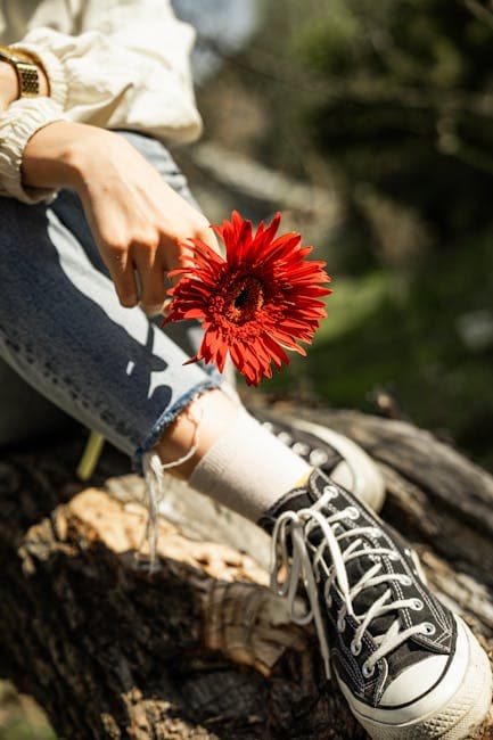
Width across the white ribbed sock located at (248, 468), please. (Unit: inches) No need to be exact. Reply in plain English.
For the white ribbed sock located at (248, 468), the width is 4 inches.
